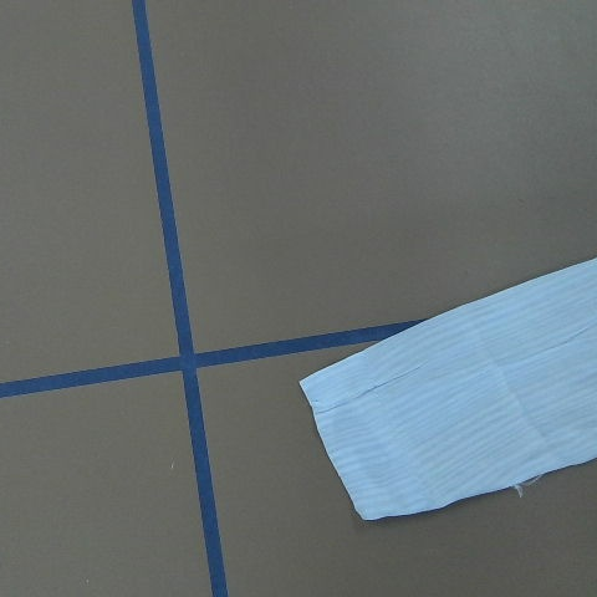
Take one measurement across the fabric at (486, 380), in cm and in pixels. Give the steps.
Actual size ≈ 12.1 cm
Endpoints: (460, 307), (522, 480)
Apparent size = sqrt((522 - 460)^2 + (480 - 307)^2) = 184 px
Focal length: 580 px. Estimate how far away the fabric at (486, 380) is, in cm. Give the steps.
Distance from the camera = focal length * actual size / apparent size = 580 * 12.1 / 184 = 38.1 cm
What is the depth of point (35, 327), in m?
0.401
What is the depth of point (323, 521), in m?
0.380
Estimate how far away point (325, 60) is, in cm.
43.8
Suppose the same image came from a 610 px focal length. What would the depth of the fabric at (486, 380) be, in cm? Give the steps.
Distance from the camera = focal length * actual size / apparent size = 610 * 12.1 / 184 = 40.1 cm
